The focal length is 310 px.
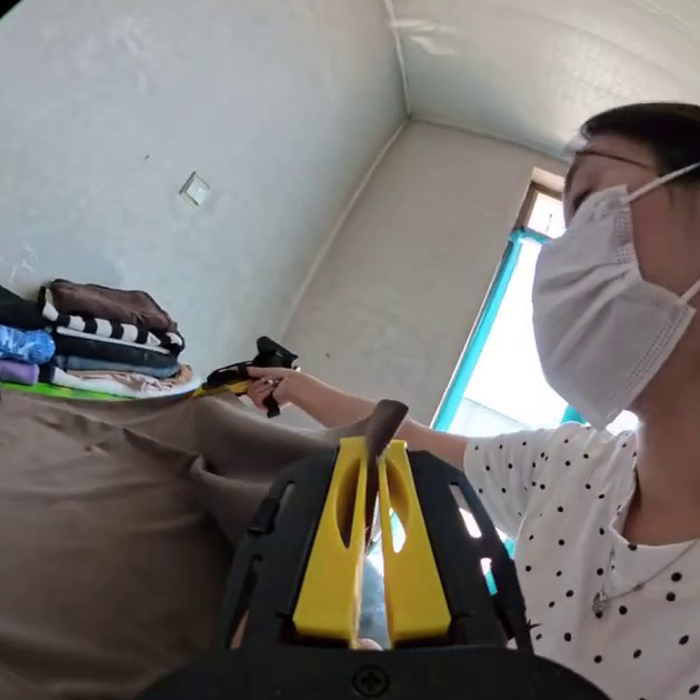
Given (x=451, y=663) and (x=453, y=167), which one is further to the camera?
(x=453, y=167)

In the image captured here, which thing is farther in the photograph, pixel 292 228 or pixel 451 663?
pixel 292 228

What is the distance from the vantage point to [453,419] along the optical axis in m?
1.985

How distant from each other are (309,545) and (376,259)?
2.194m

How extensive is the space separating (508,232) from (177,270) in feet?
6.482

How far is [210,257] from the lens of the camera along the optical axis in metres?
1.433

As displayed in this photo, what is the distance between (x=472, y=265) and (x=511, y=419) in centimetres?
107.2

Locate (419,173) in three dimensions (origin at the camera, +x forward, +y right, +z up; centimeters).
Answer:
(222.6, 48.5, 137.1)

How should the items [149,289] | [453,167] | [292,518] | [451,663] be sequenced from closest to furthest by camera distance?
[451,663], [292,518], [149,289], [453,167]

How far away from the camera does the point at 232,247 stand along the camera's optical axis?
1532mm

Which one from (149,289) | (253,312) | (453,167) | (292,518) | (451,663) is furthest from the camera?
(453,167)

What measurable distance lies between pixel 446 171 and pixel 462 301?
1.089 metres

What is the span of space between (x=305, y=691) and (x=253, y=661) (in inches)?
0.45

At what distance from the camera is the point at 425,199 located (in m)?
2.158

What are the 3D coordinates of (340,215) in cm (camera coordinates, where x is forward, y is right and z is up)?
(223.6, -8.1, 98.9)

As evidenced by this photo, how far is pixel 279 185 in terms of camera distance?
1.625 meters

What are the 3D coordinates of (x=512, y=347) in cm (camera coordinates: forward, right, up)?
(202.2, 112.7, 6.5)

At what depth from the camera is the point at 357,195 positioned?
229.4cm

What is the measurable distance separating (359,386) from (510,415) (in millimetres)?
1056

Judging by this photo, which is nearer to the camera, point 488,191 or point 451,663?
point 451,663

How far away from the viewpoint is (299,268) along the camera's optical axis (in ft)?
6.841

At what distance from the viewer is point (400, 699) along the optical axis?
0.028m

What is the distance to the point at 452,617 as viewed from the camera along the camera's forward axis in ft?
0.154
